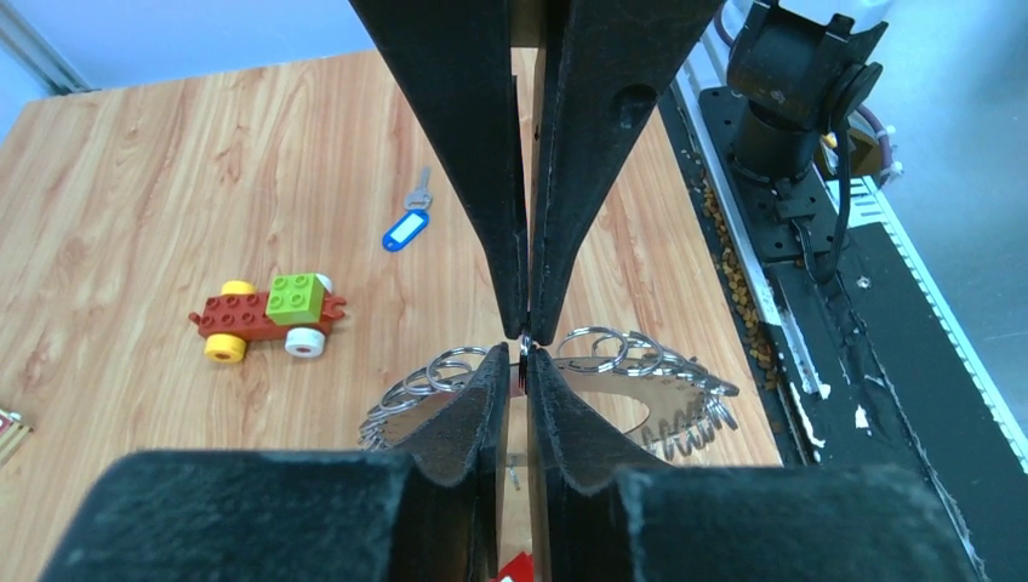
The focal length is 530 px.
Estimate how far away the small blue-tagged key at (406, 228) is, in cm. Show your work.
Actual span ≈ 4.7 cm
Endpoints: (386, 249), (424, 211)
Span in the image = √((424 − 386)² + (249 − 211)²) = 54 px
Depth = focal length × actual span / span in the image = 530 × 4.7 / 54 = 46.1 cm
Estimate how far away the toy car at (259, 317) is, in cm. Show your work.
Actual span ≈ 11.3 cm
Endpoints: (193, 322), (343, 313)
Span in the image = √((343 − 193)² + (322 − 313)²) = 150 px
Depth = focal length × actual span / span in the image = 530 × 11.3 / 150 = 39.9 cm
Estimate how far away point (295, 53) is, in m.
0.660
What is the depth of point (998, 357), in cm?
35.5
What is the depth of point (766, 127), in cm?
40.1
